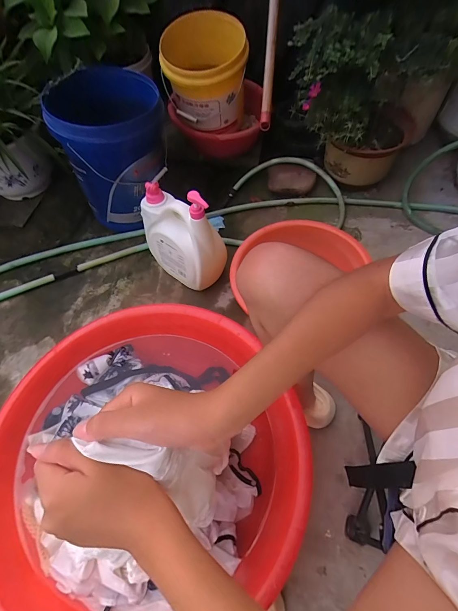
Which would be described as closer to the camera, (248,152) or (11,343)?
(11,343)

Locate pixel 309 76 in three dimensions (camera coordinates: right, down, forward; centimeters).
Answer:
(22.3, -63.5, 84.3)

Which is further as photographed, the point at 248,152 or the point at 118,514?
the point at 248,152

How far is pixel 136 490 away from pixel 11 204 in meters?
1.223

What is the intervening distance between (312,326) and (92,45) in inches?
47.15

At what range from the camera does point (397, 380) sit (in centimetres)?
38.2

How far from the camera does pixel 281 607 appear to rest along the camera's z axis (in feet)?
1.721

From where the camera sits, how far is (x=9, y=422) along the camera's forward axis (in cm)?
58.6

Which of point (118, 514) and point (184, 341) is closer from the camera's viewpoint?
point (118, 514)

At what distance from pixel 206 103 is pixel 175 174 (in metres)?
0.253

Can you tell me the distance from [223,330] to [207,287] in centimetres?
28.7

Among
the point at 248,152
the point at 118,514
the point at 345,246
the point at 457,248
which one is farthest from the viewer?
the point at 248,152

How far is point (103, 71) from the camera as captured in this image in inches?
35.07

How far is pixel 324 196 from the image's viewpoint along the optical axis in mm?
1034

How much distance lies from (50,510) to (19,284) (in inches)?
37.40

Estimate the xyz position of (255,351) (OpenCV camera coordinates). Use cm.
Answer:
(5.4, 9.2, 61.4)

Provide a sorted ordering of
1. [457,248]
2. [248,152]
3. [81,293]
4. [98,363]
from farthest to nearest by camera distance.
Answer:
[248,152], [81,293], [98,363], [457,248]

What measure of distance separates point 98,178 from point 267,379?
2.732ft

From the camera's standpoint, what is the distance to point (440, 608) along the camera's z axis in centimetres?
29.4

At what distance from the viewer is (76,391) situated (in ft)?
2.186

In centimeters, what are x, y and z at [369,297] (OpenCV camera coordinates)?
(13.7, -0.8, 29.6)

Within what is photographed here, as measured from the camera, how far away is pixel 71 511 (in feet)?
0.703

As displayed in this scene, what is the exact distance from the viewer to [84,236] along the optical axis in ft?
3.471
